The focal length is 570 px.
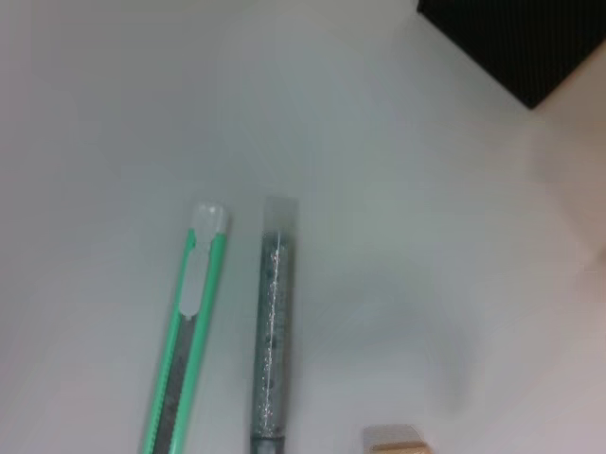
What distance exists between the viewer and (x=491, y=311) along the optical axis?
0.240 meters

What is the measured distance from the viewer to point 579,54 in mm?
208

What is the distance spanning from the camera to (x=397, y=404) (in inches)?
9.22

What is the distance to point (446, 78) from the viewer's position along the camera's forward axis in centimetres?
26.0

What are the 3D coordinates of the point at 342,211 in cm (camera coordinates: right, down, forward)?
(1.4, -0.7, 24.9)

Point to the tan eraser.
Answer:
[401, 450]

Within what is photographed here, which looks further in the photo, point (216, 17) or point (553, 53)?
point (216, 17)

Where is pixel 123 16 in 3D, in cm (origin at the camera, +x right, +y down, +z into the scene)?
(-8.6, -9.8, 26.8)

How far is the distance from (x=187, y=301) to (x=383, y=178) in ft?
0.327

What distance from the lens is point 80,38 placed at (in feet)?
0.874

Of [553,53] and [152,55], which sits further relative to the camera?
[152,55]

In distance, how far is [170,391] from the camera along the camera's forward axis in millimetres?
232

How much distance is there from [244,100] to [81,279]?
4.14 inches

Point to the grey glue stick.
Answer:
(272, 331)

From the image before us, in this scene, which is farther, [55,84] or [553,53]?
[55,84]

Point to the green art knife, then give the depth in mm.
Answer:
(185, 349), 235 mm

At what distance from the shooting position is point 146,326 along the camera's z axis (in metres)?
0.241

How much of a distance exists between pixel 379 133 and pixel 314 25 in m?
0.060

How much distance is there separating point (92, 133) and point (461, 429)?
0.662 ft

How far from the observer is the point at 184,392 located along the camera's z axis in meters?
0.232
